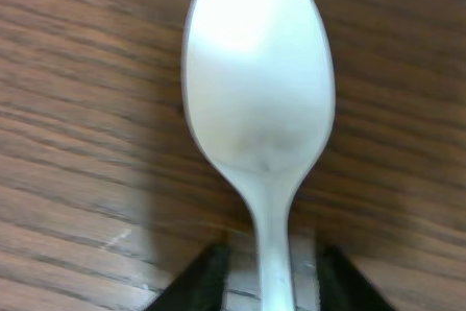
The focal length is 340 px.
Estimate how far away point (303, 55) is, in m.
0.084
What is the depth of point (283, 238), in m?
0.091
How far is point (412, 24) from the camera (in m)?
0.089
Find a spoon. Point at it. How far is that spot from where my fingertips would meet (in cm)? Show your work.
Where the fingertips would meet: at (263, 261), depth ≈ 9.5 cm
Spoon: at (259, 73), depth ≈ 8.3 cm
Forward = object depth − fingertip depth = 8.3 − 9.5 = -1.2 cm
Right of the fingertips ≈ -0.1 cm
Down from the fingertips ≈ -5.0 cm
Total distance = √(forward² + right² + down²) = √((-1.2)² + (-0.1)² + (-5.0)²) = 5.1 cm
